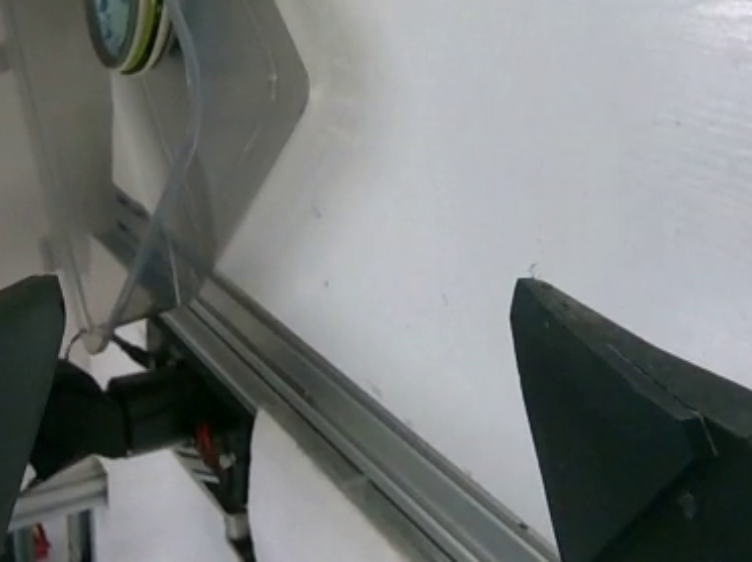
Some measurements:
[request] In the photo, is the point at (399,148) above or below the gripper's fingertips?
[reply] Above.
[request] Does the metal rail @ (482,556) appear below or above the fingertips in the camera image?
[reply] Below.
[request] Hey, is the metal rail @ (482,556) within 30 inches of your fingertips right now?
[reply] Yes.
